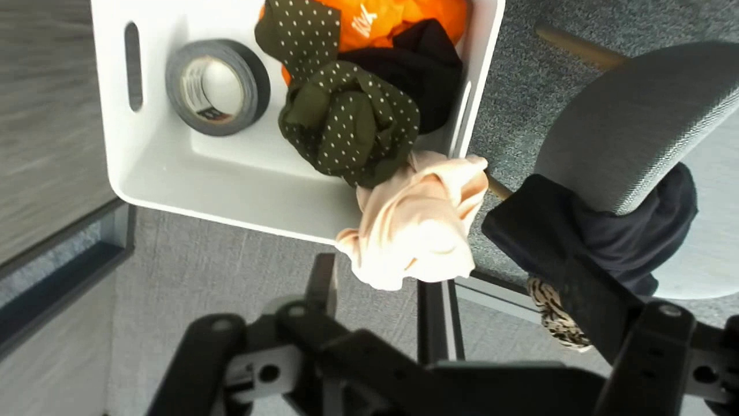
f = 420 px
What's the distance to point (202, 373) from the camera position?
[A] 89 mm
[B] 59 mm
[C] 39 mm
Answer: A
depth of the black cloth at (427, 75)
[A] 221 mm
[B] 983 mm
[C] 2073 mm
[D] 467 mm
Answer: D
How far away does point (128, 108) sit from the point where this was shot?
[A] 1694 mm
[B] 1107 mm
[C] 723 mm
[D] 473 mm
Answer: D
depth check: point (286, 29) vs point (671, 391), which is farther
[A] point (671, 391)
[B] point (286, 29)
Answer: B
